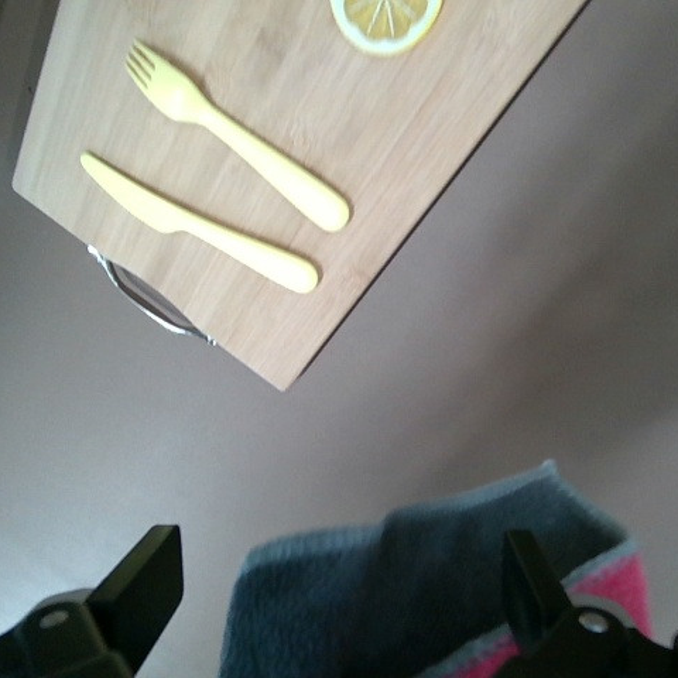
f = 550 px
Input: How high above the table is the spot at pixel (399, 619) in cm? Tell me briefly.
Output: Measured up from the table, the spot at pixel (399, 619) is at 20.7 centimetres.
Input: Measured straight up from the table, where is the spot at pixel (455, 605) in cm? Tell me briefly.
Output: Measured up from the table, the spot at pixel (455, 605) is at 19.9 centimetres.
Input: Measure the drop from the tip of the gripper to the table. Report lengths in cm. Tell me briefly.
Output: To bring its tips level with the table, the hand must descend 20.9 centimetres.
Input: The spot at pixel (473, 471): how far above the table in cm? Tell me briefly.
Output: Measured up from the table, the spot at pixel (473, 471) is at 0.0 centimetres.
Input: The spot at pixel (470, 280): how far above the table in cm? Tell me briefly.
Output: Relative to the table, the height of the spot at pixel (470, 280) is 0.0 centimetres.
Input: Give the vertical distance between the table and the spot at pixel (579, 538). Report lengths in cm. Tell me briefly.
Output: Measured up from the table, the spot at pixel (579, 538) is at 17.2 centimetres.
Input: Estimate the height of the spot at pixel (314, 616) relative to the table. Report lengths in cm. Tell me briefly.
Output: The spot at pixel (314, 616) is 21.7 centimetres above the table.
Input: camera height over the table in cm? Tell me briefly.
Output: The camera is 32.4 centimetres above the table.
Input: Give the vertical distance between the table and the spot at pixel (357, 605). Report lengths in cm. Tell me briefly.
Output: Measured up from the table, the spot at pixel (357, 605) is at 20.9 centimetres.
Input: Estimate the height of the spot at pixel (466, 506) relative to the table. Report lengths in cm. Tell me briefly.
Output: Relative to the table, the height of the spot at pixel (466, 506) is 16.8 centimetres.
